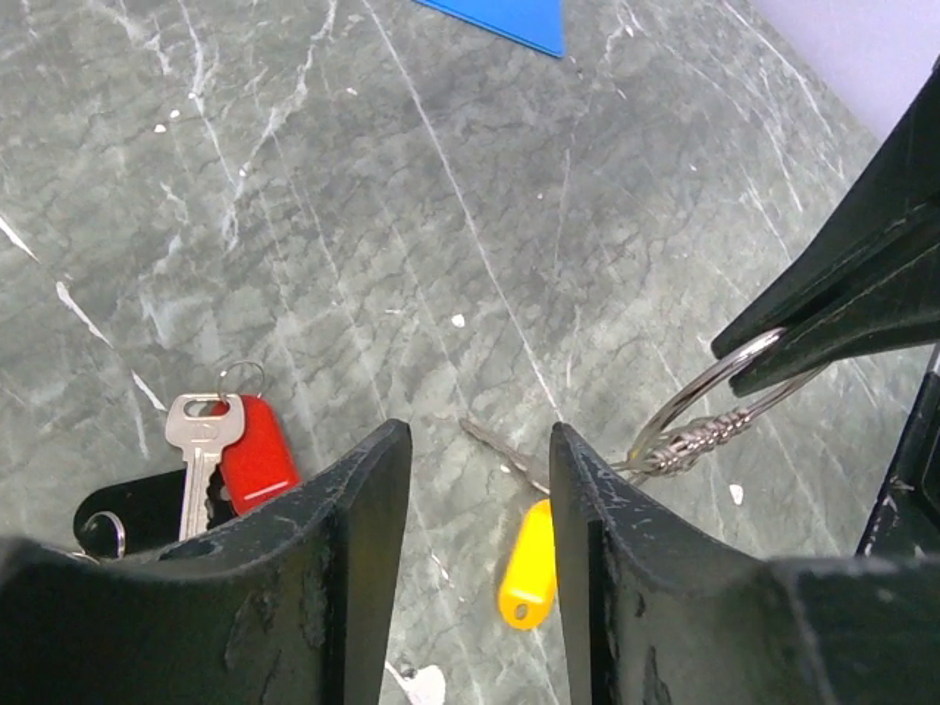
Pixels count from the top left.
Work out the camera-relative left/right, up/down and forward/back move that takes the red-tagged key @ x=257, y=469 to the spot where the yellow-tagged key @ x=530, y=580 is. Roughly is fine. Right by 4 in; down by 2 in; forward by 1 in.
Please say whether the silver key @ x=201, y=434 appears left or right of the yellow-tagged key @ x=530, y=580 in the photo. Left.
